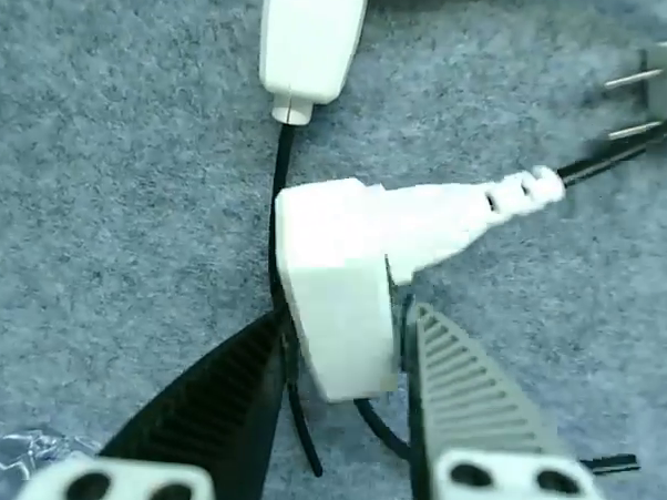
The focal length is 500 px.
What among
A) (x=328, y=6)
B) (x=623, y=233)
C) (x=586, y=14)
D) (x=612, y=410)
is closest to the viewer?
(x=328, y=6)

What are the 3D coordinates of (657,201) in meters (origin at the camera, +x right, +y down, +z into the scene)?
(0.091, -0.014, 0.142)

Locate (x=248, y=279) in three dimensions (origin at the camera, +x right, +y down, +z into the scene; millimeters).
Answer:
(-27, 10, 161)

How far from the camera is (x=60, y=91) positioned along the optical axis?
142 mm

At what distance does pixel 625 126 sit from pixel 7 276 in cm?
19.4

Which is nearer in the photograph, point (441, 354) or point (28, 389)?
point (441, 354)

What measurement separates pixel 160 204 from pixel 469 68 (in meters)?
0.097

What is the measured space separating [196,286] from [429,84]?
94mm

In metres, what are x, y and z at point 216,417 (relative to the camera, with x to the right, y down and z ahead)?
(-0.022, 0.031, 0.092)

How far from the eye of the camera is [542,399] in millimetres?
169

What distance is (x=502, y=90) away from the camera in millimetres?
133

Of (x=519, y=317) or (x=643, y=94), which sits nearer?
(x=643, y=94)

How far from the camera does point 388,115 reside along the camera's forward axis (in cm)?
13.8

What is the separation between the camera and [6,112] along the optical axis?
0.477 ft

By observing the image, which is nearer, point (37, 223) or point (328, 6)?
point (328, 6)

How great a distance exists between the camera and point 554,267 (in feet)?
0.497

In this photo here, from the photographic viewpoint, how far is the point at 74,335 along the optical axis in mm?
174

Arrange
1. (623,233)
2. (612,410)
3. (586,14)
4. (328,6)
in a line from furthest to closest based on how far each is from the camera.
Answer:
(612,410) → (623,233) → (586,14) → (328,6)

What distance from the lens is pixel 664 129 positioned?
0.126 m

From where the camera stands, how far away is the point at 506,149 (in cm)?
13.9

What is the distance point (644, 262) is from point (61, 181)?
17.6 centimetres

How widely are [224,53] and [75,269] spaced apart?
0.282 feet

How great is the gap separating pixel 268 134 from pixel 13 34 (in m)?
0.075
